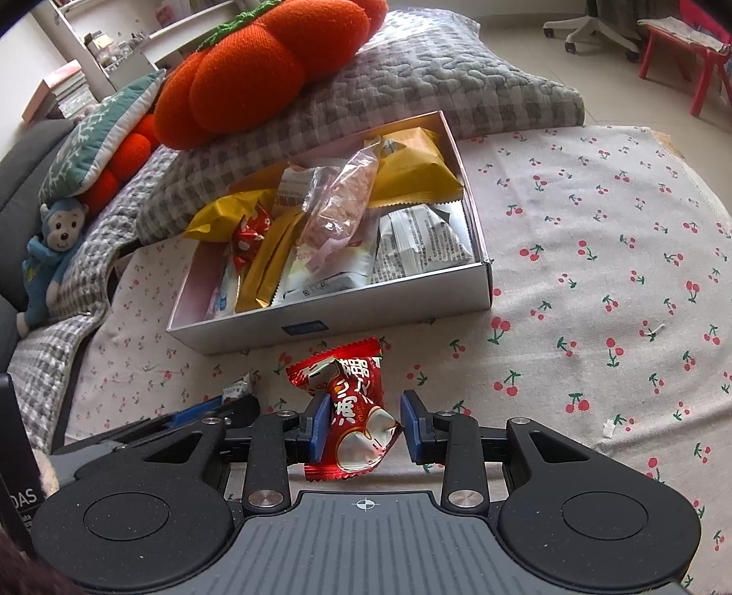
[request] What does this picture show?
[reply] It shows a black robotic gripper at a red packet on a cherry-patterned tablecloth, in front of an open box of packaged snacks.
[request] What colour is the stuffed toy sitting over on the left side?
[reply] The stuffed toy is mostly blue, with a paler face.
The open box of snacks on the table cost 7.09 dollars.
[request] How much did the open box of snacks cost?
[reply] 7.09 dollars
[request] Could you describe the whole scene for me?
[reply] A black two-fingered gripper reaches over a table covered with a cherry-print cloth, with a shiny red packet between its fingers. Behind it is an open box full of wrapped snacks, and beyond that are a grey quilted cover, a big orange plush cushion and a blue stuffed toy. A red chair and the base of an office chair stand on the tiled floor in the background.
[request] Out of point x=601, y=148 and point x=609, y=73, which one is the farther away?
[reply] point x=609, y=73
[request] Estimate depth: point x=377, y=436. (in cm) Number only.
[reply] 12.1
